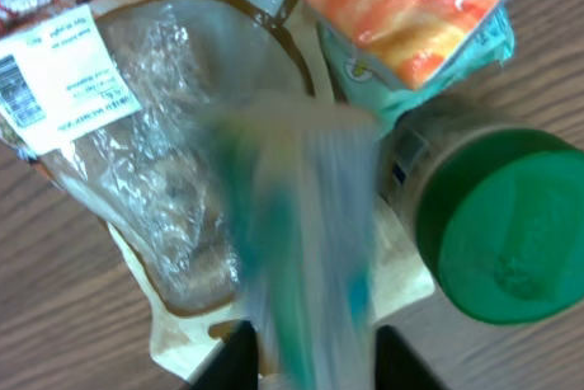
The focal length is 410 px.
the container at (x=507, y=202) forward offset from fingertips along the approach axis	4.2 centimeters
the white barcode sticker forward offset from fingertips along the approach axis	7.0 centimeters
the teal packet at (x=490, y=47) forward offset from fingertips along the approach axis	8.6 centimeters
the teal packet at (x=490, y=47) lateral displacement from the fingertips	5.9 centimeters right
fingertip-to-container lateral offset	5.5 centimeters right
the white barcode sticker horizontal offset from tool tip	9.6 centimeters left
